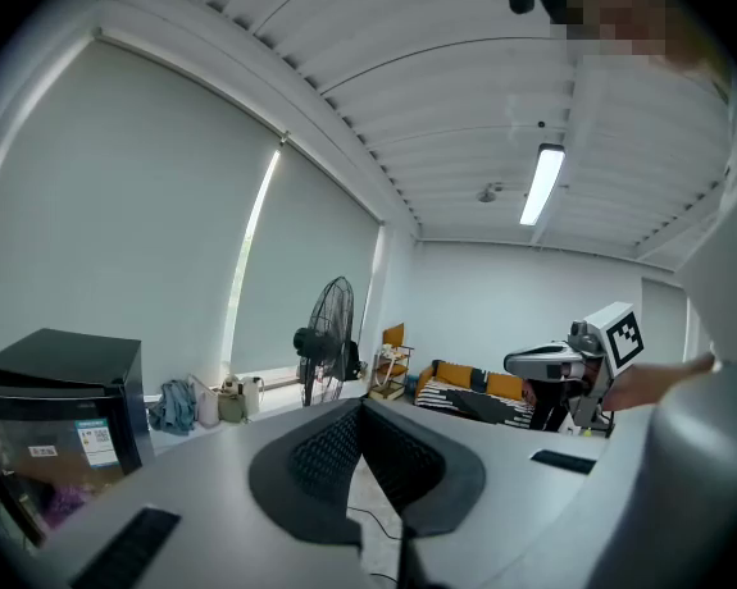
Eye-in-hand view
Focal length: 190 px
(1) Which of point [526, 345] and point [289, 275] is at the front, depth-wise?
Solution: Point [289, 275] is closest.
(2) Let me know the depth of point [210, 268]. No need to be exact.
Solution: Depth: 1.1 m.
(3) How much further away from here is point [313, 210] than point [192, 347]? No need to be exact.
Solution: By about 0.8 m.
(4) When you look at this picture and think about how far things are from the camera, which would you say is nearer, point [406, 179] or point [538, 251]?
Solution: Point [406, 179] is nearer the lens.
